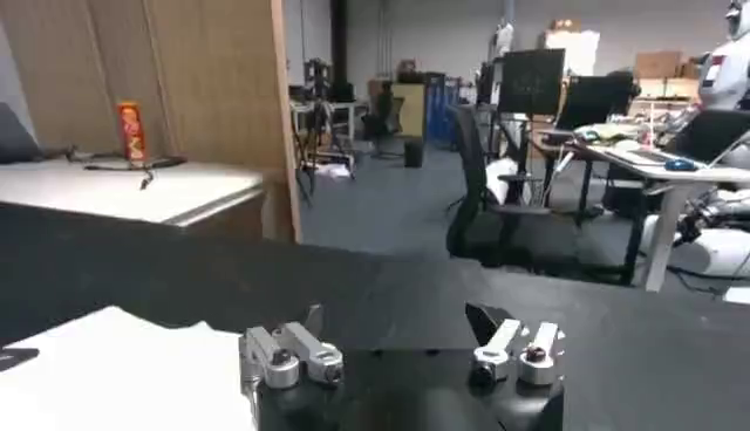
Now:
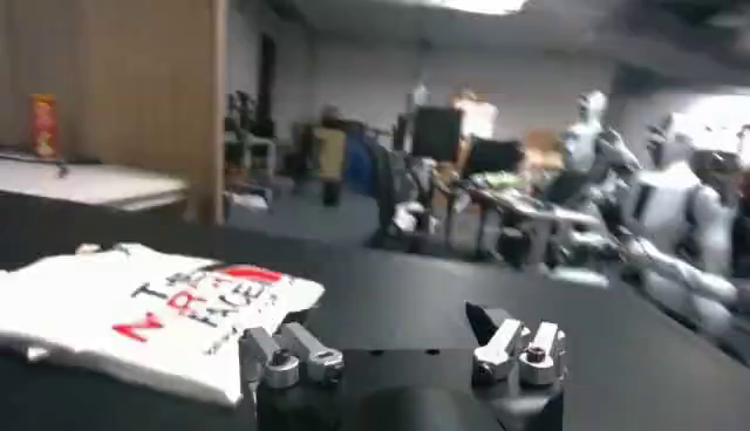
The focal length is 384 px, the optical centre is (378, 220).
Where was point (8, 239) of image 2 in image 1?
[81, 282]
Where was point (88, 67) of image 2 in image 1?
[163, 67]
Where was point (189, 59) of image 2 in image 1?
[250, 42]
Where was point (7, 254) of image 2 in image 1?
[73, 307]
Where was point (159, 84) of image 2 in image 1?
[226, 74]
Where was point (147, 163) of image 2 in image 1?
[225, 155]
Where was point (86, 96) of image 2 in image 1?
[165, 96]
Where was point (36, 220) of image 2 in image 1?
[111, 251]
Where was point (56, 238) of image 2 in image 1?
[123, 276]
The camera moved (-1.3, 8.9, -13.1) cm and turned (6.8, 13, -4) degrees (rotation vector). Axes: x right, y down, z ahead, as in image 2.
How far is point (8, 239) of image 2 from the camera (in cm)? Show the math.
In image 1: (81, 282)
Lens distortion: small
Without the rotation = (81, 282) rotated by (-6.8, -13, 4) degrees = (-111, 322)
Disparity in x = -111 - 8 = -119 px
Pixels from centre = -111 - 378 = -489 px
Depth = (focal length · move right - pixels from centre · move ahead) / disparity = (384 · (-1.3) - (-489) · (-13.1)) / (-119) = (-499.2 - 6405.9) / (-119) = -6905.1 / (-119) = 58.0 cm
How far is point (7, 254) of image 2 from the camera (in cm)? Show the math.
In image 1: (73, 307)
Lens distortion: small
Without the rotation = (73, 307) rotated by (-6.8, -13, 4) degrees = (-131, 355)
Disparity in x = -131 - 7 = -138 px
Pixels from centre = -131 - 378 = -509 px
Depth = (focal length · move right - pixels from centre · move ahead) / disparity = (384 · (-1.3) - (-509) · (-13.1)) / (-138) = (-499.2 - 6667.9) / (-138) = -7167.1 / (-138) = 51.9 cm
